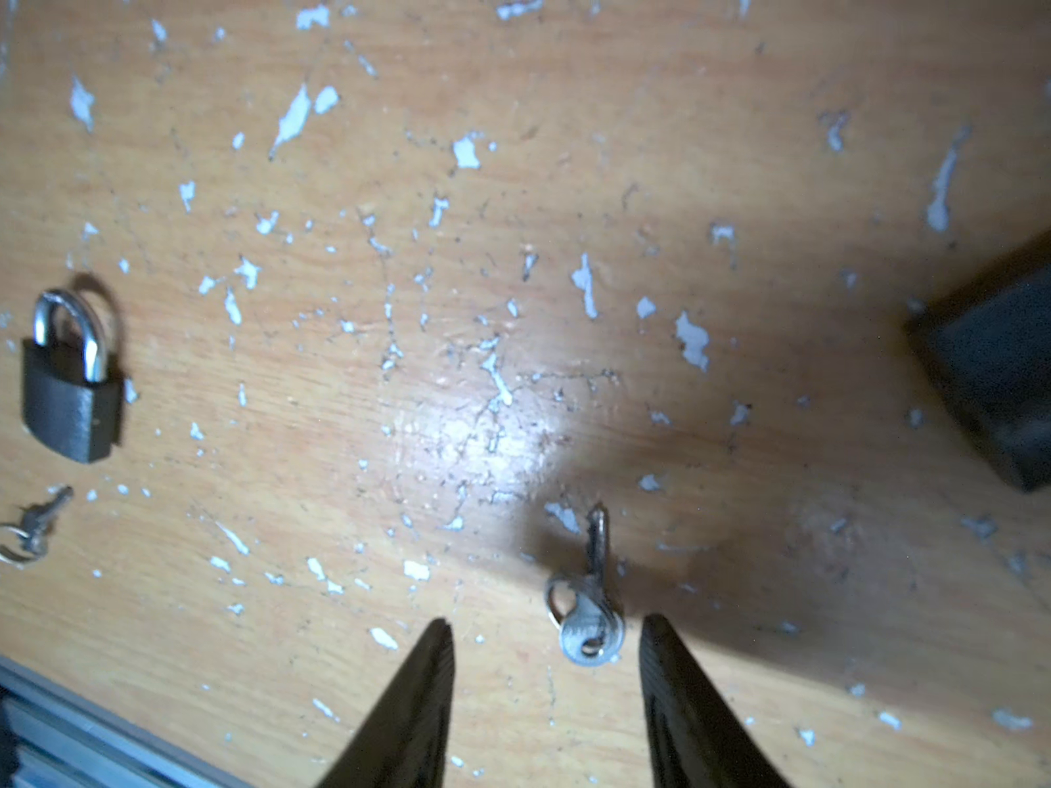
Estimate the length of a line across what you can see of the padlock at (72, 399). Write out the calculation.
Actual span ≈ 5.2 cm
Opposite edges: (72, 292), (72, 459)
Apparent span = 459 − 292 = 167 px
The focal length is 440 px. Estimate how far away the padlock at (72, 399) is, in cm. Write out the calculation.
Distance from the camera = focal length × actual span ÷ apparent span = 440 × 5.2 ÷ 167 = 13.7 cm
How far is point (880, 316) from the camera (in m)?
0.081
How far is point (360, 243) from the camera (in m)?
0.108
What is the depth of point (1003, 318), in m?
0.067
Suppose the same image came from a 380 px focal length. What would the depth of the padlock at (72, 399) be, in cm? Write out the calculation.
Distance from the camera = focal length × actual span ÷ apparent span = 380 × 5.2 ÷ 167 = 11.8 cm
